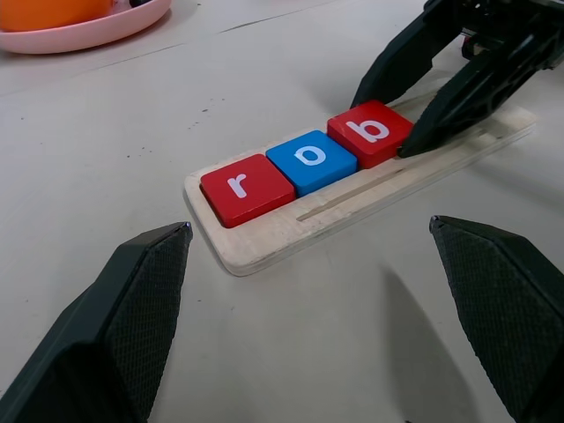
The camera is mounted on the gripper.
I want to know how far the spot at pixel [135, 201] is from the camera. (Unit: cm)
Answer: 15.5 cm.
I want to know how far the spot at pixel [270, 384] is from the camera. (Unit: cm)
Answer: 9.7 cm.
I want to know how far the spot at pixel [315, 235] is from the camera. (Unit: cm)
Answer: 13.3 cm.
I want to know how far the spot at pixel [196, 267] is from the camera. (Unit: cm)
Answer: 12.7 cm.
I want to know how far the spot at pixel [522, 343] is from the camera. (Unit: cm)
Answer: 6.4 cm.
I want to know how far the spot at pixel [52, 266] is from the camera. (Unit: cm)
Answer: 13.0 cm.
